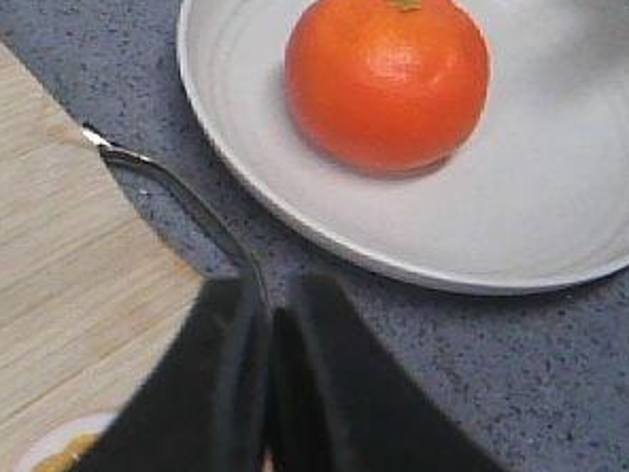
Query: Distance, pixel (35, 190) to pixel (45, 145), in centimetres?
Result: Approximately 2 centimetres.
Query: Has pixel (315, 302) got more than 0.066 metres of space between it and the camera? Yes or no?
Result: Yes.
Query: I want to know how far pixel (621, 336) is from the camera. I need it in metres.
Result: Approximately 0.36 metres.
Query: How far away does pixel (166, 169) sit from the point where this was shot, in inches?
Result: Approximately 14 inches.
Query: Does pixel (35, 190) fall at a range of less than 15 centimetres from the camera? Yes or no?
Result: No.
